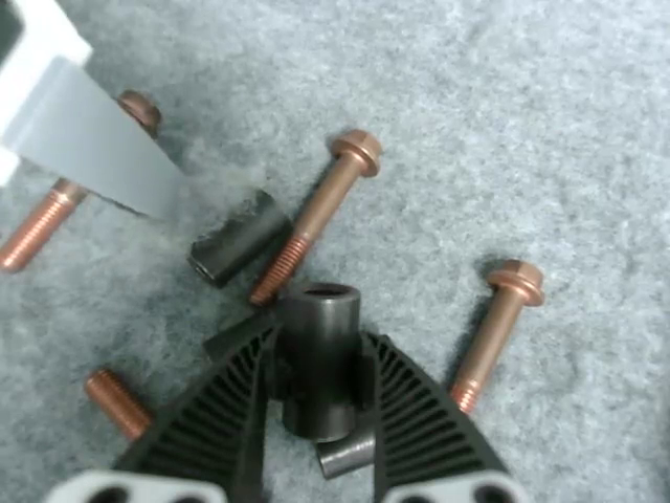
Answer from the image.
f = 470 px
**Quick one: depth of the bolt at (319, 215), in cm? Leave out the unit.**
16.3

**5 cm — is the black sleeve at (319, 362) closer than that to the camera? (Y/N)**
N.

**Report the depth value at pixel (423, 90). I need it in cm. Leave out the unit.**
19.7

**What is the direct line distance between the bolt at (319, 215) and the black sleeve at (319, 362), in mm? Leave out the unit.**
61

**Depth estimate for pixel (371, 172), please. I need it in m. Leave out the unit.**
0.174

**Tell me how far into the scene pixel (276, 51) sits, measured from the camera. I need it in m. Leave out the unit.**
0.195

